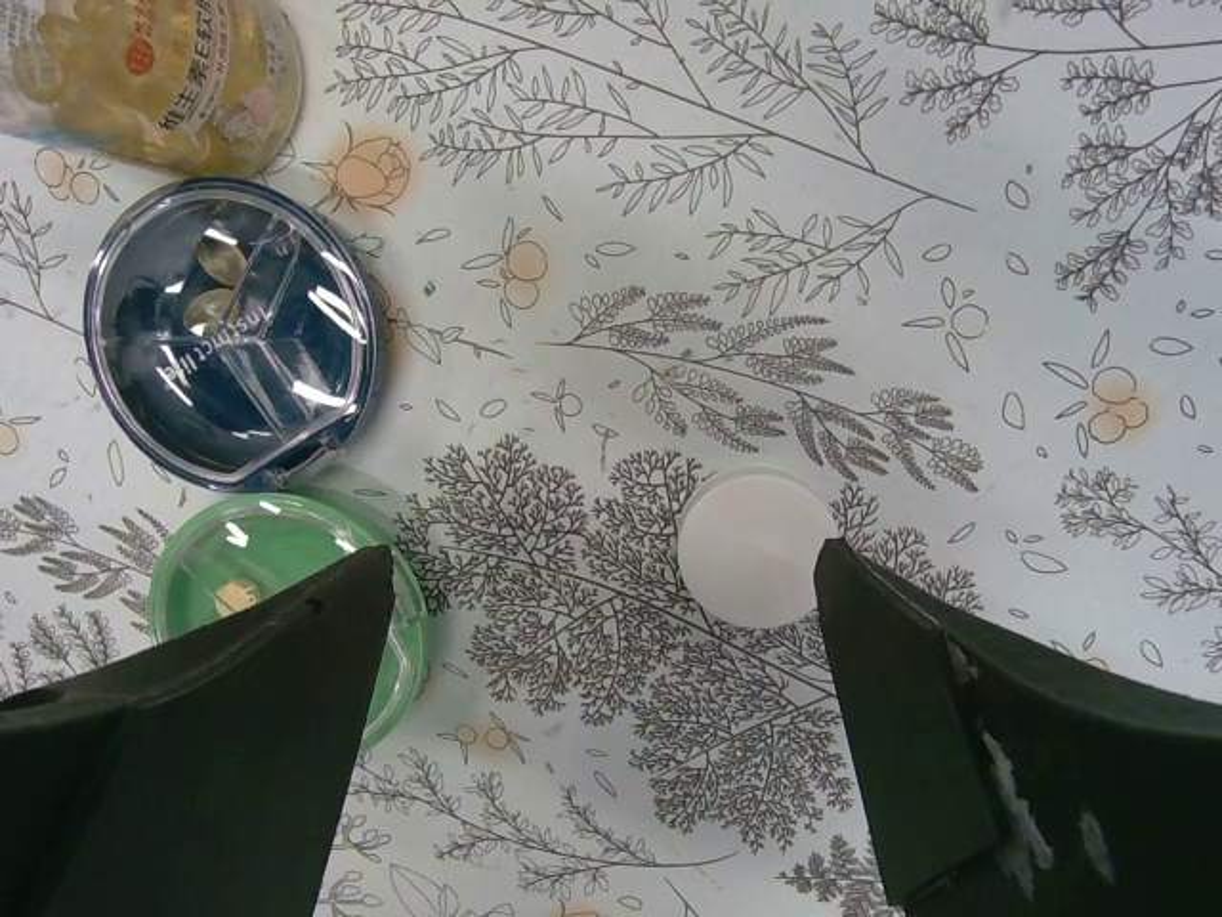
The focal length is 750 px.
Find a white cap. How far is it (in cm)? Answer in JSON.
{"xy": [757, 526], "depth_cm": 17.9}
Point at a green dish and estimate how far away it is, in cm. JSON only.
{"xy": [252, 545], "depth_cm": 19.2}
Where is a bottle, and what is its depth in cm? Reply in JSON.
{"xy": [176, 85], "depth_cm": 14.4}
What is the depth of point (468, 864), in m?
0.22
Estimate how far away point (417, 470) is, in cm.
19.8
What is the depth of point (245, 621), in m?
0.10
